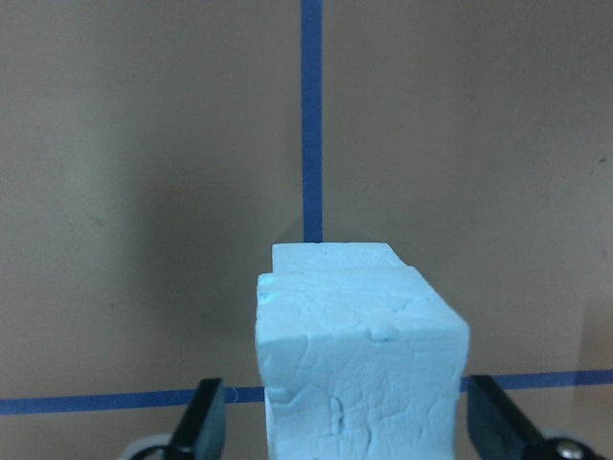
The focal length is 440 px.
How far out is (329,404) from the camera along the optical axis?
0.129m

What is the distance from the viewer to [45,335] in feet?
0.785

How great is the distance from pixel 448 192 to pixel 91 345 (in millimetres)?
209

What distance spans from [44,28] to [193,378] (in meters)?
0.191

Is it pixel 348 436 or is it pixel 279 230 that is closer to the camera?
pixel 348 436

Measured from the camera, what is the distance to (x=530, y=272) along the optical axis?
247 millimetres

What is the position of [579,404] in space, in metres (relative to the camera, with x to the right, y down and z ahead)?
(0.166, 0.106, 0.271)

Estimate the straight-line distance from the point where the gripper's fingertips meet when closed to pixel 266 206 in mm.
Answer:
104

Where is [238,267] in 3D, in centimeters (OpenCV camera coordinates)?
(-3.7, 1.9, 23.6)

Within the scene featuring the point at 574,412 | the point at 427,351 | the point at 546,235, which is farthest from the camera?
the point at 574,412

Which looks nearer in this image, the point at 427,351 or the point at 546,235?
the point at 427,351

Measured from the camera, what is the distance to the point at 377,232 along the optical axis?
23.6 centimetres

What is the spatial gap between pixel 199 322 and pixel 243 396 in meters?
0.052

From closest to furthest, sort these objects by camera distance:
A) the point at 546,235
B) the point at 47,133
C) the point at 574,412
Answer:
the point at 47,133 → the point at 546,235 → the point at 574,412

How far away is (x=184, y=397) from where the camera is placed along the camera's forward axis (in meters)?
0.253

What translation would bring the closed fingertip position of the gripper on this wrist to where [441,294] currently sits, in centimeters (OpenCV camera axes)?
(6.1, -2.2, 8.7)

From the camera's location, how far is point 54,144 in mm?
216

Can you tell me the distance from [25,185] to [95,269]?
0.053 m

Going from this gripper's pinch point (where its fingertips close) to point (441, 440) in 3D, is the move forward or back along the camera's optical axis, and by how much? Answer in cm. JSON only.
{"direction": "back", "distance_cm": 2.8}

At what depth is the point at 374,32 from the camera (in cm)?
21.1

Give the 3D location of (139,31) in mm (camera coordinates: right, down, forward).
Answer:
(-79, -93, 205)

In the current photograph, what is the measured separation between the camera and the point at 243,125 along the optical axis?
21.8 cm

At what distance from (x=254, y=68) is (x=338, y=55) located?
4.1 cm

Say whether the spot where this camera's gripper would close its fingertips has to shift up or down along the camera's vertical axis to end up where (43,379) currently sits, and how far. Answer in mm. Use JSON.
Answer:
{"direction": "down", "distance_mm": 24}

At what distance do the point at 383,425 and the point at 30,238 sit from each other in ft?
0.647

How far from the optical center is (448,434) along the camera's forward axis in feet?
0.432
